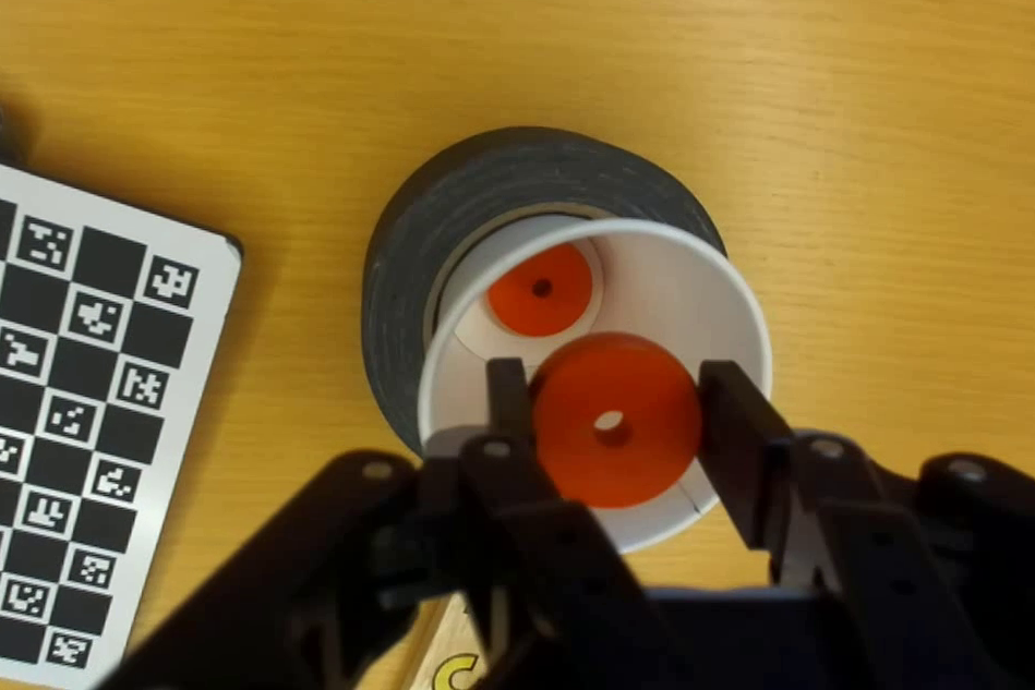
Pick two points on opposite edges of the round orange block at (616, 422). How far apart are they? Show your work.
Physical span ~ 3.7 cm
Edge pixels: (616, 333), (616, 508)
Apparent span = 508 - 333 = 175 px
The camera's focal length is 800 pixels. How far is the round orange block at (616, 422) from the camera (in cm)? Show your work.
Distance = focal length * physical span / apparent span = 800 * 3.7 / 175 = 16.9 cm
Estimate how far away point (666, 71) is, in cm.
28.2
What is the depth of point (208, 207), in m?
0.28
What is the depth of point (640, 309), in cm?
25.9
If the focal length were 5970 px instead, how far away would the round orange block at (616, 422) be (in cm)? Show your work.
Distance = focal length * physical span / apparent span = 5970 * 3.7 / 175 = 126.2 cm
